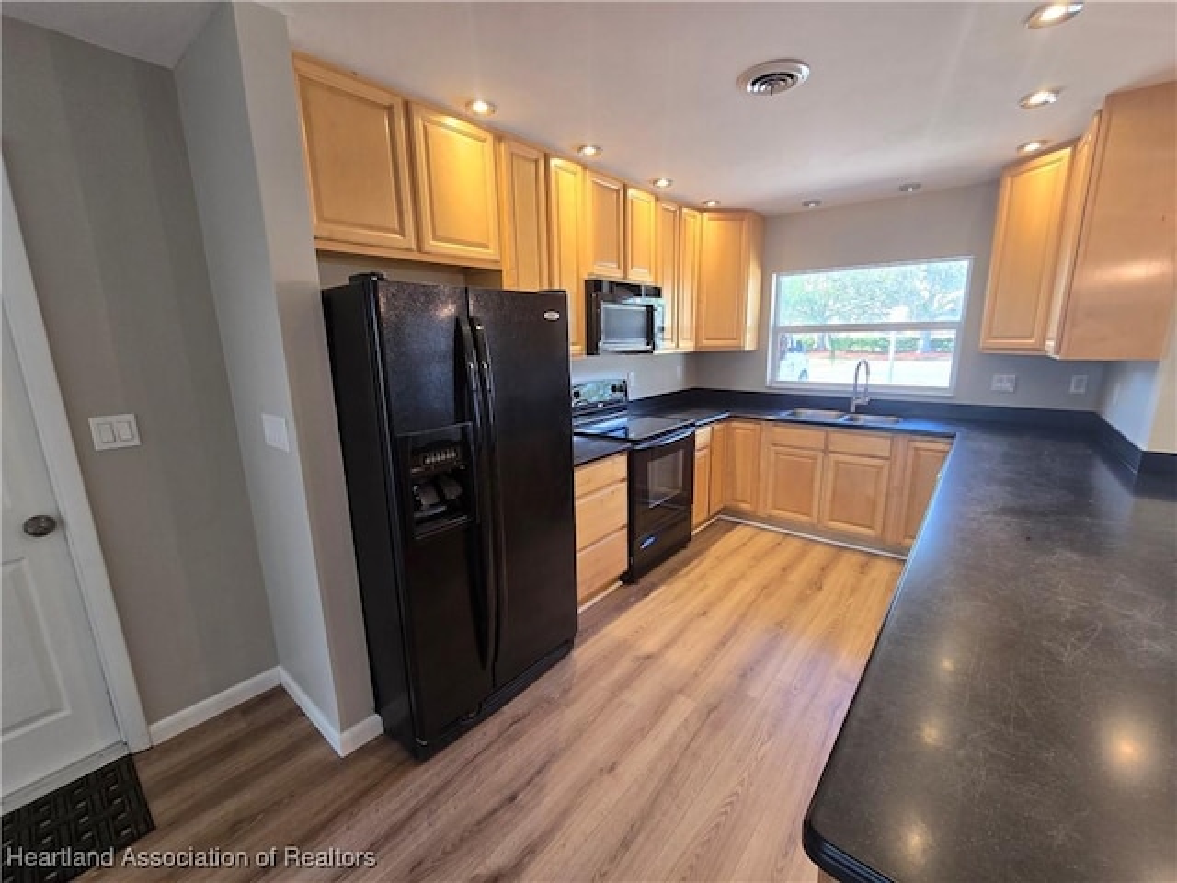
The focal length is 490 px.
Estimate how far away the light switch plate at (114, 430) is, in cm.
166.3
